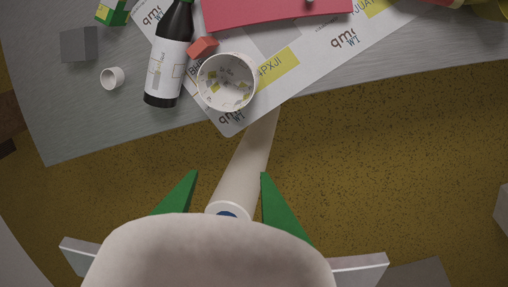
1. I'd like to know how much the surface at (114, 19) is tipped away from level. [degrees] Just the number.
89
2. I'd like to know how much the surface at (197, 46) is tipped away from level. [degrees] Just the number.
0
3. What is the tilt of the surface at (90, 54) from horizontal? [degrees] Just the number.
90
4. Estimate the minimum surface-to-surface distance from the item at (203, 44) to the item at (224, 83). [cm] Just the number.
1.8
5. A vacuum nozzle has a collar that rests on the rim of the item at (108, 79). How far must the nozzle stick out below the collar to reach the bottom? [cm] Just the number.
2.2
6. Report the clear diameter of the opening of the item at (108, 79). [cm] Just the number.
3.4
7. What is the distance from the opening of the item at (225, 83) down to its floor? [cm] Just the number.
8.3
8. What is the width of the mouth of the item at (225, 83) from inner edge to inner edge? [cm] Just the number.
6.6
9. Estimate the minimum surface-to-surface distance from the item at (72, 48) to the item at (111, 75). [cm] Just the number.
3.6
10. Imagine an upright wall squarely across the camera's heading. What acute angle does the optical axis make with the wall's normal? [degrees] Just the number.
64
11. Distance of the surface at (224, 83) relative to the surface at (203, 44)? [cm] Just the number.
7.1
